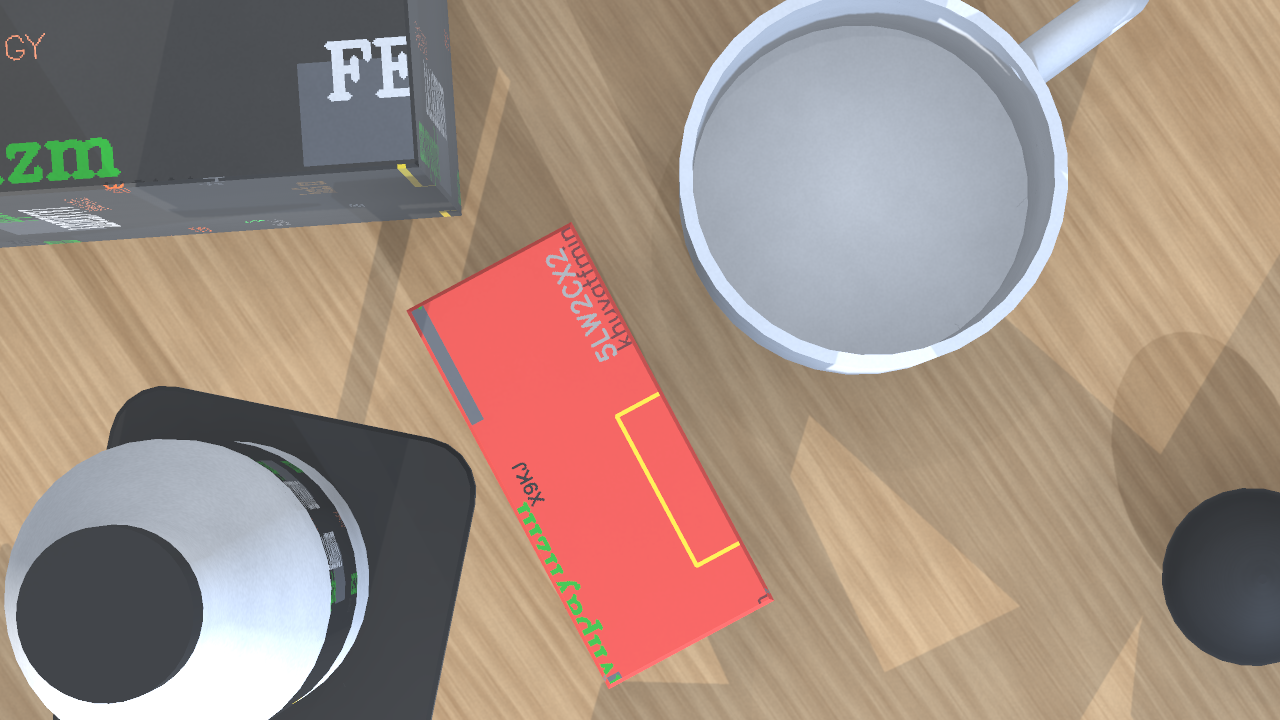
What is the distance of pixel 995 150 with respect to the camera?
46.10 inches

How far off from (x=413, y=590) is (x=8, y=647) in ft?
0.57

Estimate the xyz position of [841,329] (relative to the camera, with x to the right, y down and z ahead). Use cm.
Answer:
(4.9, -0.7, 117.0)

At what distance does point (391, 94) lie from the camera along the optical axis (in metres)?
0.98

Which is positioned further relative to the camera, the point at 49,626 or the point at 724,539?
the point at 724,539

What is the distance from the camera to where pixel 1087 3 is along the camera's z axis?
3.612 ft

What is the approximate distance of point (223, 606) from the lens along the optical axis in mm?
856

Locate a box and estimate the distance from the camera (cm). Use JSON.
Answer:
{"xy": [590, 455], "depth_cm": 99.0}

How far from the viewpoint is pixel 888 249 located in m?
1.17

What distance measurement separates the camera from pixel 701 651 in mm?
1173

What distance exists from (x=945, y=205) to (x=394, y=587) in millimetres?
203

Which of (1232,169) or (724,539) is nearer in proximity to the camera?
(724,539)

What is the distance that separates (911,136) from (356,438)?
197mm

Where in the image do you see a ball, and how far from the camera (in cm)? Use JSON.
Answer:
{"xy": [1228, 576], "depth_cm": 113.1}

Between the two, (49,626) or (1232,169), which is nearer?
(49,626)

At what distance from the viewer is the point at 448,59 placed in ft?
3.80

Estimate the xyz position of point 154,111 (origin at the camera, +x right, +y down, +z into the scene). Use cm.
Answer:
(-9.9, -5.1, 97.7)

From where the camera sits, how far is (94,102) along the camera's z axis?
3.204ft

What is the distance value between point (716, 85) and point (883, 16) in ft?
0.23
